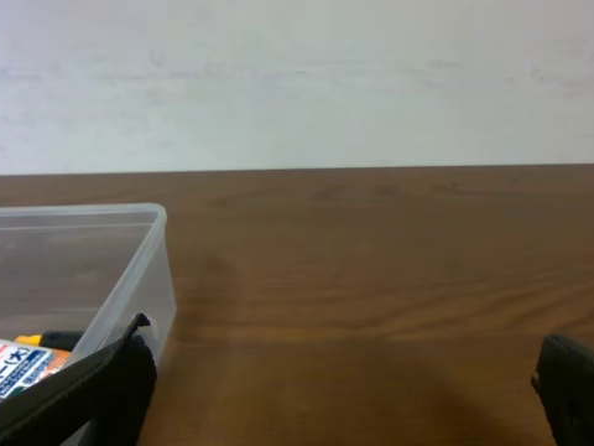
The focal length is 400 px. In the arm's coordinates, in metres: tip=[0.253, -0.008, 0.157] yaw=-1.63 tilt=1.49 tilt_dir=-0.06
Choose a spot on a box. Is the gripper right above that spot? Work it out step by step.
Box: pixel (5, 369)
Where the gripper would land: below the image
Gap right in the image ≈ -0.215 m
Gap up in the image ≈ 0.104 m
Image right, in the arm's axes = (cos(yaw), sin(yaw)) = (cos(-1.63), sin(-1.63)) = (-0.059, -0.998)
Image up, in the arm's axes = (-sin(yaw), cos(yaw)) = (0.998, -0.059)
Move = gap right × image right + gap up × image up = -0.215 × (-0.059, -0.998) + 0.104 × (0.998, -0.059) = (0.116, 0.208) m
Goal = tip + move = (0.253, -0.008) + (0.116, 0.208) = (0.369, 0.200) m
Distance to move = √(0.116² + 0.208²) = 0.238 m
Lined up (within 0.02 m)? 0.238 ≥ 0.02, so no
